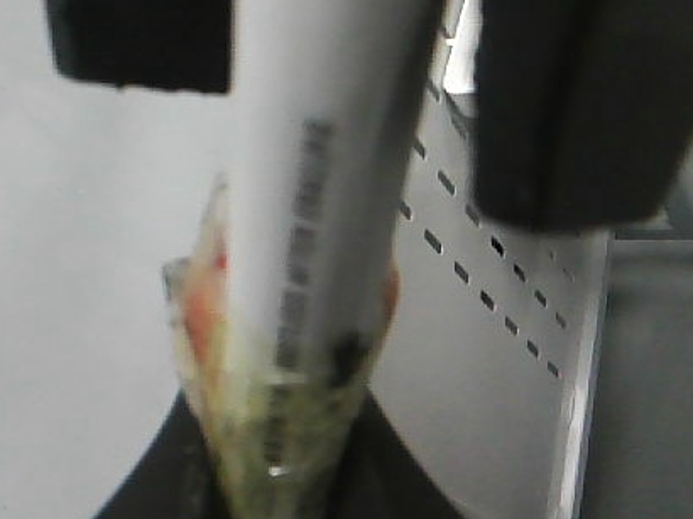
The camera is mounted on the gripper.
[request] How much distance separates the camera from pixel (183, 39)? Report lengths in centimetres.
[reply] 8.0
[request] closest to cam between pixel (48, 53) and pixel (320, 508)?
[reply] pixel (320, 508)
[request] how far is pixel (183, 39) from pixel (320, 508) in real life
Report lengths in centimetres.
[reply] 5.6
[request] How far into the scene is pixel (421, 66), counting from the camera? Report lengths in centimetres.
[reply] 5.6
[request] In this picture, how far from the camera is pixel (164, 44)? Report lengths in centimetres.
[reply] 7.9
[request] Going by depth from the camera, is pixel (217, 276) the nearer one relative to pixel (29, 479)? Yes or no?
[reply] Yes
[request] Please compute the straight-line distance between pixel (48, 53) and pixel (421, 66). Report lengths in centimetres.
[reply] 22.5
[request] distance from pixel (164, 44) to pixel (217, 276)? Report lengths in centimetres.
[reply] 2.4
